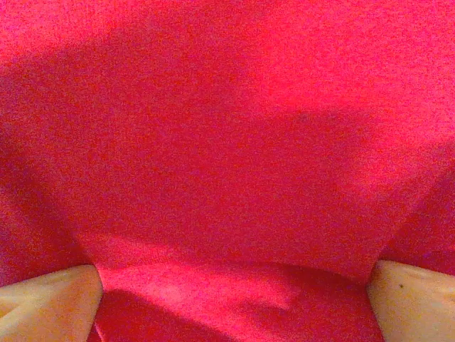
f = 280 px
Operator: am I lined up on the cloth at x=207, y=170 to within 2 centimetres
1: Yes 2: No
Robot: 2
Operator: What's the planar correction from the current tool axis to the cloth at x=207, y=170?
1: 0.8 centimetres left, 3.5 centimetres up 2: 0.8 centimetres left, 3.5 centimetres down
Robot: 1
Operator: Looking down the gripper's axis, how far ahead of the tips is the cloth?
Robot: 0.9 centimetres.
